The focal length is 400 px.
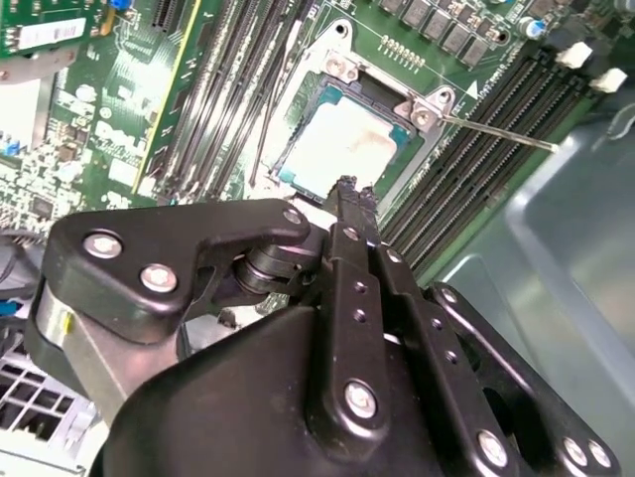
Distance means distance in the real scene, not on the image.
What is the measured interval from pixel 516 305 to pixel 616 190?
6.1cm

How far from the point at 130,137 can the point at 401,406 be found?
0.185m

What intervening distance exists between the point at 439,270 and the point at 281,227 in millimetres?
155

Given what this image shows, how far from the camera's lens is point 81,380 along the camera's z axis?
7.0cm

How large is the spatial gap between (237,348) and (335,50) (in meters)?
0.145

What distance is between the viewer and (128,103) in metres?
0.189

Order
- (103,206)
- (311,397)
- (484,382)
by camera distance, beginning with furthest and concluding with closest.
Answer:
(103,206) > (484,382) > (311,397)

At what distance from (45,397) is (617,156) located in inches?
12.90

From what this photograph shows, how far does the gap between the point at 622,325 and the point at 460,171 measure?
0.098m

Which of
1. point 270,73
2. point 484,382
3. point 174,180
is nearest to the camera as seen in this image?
point 484,382

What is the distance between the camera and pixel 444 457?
6.6cm

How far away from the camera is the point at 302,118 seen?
188 millimetres

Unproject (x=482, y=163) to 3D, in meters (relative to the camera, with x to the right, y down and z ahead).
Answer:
(0.084, -0.037, 0.198)

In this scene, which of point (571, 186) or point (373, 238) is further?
point (571, 186)

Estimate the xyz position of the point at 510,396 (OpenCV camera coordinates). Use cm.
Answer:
(4.8, 3.9, 9.6)

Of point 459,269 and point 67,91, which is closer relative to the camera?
point 67,91

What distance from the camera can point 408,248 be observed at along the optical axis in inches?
8.91

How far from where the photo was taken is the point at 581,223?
0.540 ft

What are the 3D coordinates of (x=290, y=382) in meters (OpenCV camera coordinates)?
(-0.004, 0.025, 0.068)

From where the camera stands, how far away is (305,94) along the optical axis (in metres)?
0.183

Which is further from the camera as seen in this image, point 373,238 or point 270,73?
point 270,73

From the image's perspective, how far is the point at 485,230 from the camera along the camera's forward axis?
21.7 cm

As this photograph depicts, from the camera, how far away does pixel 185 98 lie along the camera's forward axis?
0.585 feet
